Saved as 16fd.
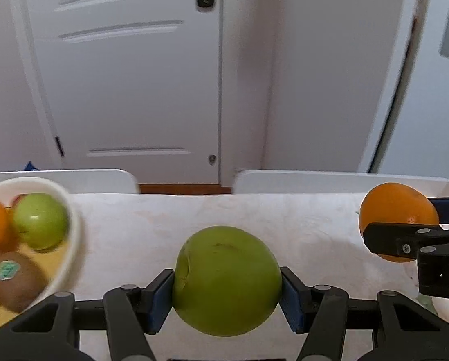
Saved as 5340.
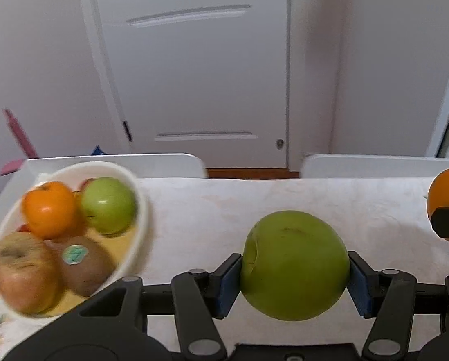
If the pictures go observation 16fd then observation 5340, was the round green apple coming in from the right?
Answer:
No.
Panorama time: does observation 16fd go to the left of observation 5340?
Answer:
No.
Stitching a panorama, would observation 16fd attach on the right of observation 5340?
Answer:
Yes.
